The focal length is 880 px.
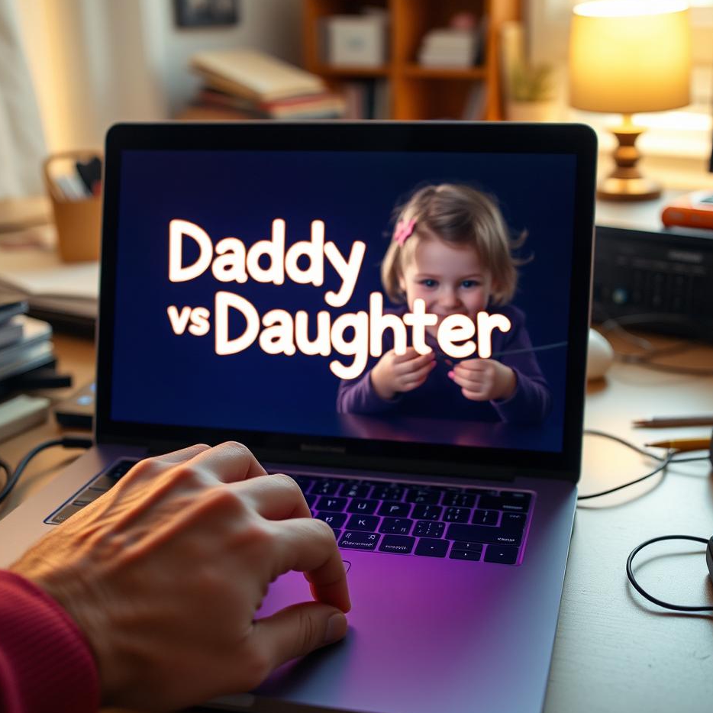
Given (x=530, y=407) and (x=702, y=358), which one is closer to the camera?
(x=530, y=407)

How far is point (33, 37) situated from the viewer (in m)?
1.93

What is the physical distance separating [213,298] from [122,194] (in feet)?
0.44

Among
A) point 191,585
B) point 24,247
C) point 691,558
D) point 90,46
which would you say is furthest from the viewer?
point 90,46

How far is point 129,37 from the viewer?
2084 millimetres

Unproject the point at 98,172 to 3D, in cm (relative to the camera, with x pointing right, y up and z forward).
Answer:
(-44, 31, 149)

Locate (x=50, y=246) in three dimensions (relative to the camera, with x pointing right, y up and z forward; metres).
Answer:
(-0.54, 0.19, 1.54)

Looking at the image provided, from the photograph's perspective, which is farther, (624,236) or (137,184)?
(624,236)

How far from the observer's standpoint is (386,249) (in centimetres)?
76

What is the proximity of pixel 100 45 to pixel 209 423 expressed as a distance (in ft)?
5.15

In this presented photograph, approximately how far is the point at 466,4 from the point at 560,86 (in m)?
0.36

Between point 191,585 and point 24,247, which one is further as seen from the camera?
point 24,247

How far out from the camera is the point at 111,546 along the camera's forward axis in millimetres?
513

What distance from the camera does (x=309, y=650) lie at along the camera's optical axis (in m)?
0.53

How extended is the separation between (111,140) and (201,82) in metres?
1.51

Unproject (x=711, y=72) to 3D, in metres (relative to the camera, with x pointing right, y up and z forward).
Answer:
(0.78, 0.63, 1.93)

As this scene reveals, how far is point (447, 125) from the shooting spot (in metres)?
0.74

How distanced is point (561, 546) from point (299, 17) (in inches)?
87.7

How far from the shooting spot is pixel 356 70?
2323mm

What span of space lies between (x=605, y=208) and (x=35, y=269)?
90cm

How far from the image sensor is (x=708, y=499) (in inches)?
29.7

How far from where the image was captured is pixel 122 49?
2.10 m

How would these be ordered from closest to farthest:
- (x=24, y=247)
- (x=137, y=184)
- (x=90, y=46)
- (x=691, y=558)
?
(x=691, y=558)
(x=137, y=184)
(x=24, y=247)
(x=90, y=46)
